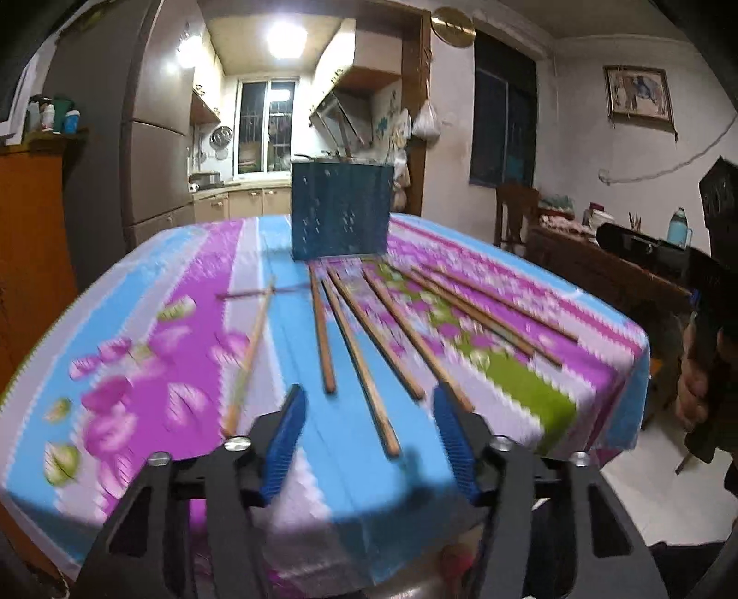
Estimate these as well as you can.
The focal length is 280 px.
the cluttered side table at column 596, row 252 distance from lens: 30 inches
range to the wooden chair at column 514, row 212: 72 inches
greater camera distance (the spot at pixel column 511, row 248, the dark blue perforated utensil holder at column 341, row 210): the spot at pixel column 511, row 248
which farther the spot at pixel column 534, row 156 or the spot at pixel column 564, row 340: the spot at pixel column 534, row 156
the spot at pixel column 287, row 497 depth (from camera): 4 inches
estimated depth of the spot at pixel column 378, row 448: 5 inches
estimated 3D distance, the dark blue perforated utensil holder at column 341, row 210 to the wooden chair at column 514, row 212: 77 inches
